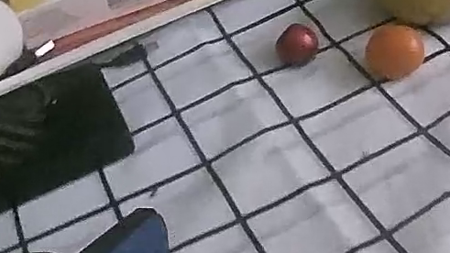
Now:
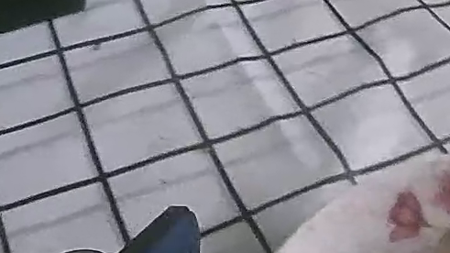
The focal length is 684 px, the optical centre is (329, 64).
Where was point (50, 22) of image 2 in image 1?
[100, 171]
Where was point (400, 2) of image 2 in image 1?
out of view
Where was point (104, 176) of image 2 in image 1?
out of view
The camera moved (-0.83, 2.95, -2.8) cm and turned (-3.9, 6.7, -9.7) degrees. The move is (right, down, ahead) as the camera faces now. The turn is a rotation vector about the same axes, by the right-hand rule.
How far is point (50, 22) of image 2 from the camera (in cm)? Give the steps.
Match in image 1: (100, 171)
Lens distortion: too large to triangulate
Estimated depth ≈ 32.1 cm
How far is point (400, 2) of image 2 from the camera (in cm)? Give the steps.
Match in image 1: out of view, so can't triangulate
Estimated depth ≈ 36.1 cm
